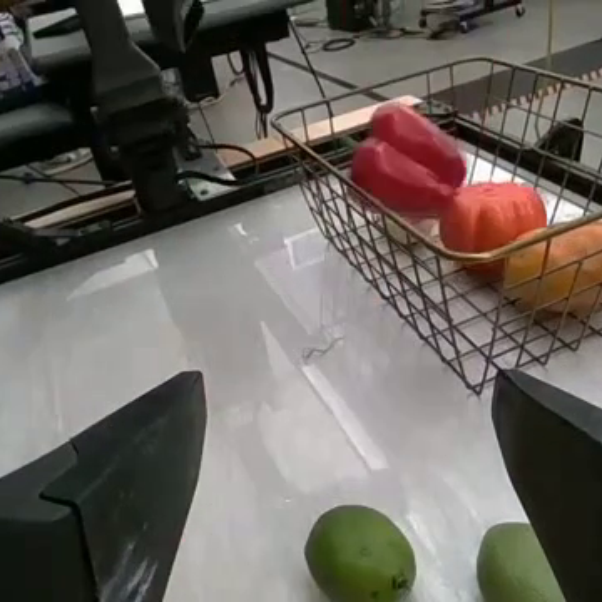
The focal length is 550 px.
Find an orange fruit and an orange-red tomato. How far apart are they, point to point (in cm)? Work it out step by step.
Orange fruit: at (574, 265), depth ≈ 35.7 cm
Orange-red tomato: at (490, 213), depth ≈ 41.9 cm
Offset across the image ≈ 5.6 cm
Depth offset = 41.9 − 35.7 = 6.2 cm
Straight-line distance = √(offset across the image² + depth offset²) = √(5.6² + 6.2²) = 8.4 cm
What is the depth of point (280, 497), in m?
0.33
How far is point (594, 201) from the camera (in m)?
0.53
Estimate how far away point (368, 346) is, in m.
0.42
